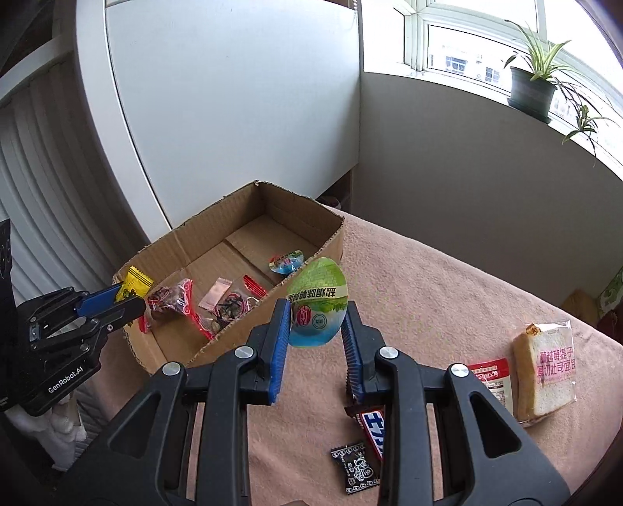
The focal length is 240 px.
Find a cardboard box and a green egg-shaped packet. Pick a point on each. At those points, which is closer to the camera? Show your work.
Cardboard box: at (232, 239), depth ~ 34.0 cm
Green egg-shaped packet: at (319, 292), depth ~ 11.1 cm
Compare the depths: 11.1 < 34.0
Answer: green egg-shaped packet
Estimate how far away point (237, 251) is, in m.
0.328
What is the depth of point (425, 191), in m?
0.693
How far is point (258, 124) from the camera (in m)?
0.378
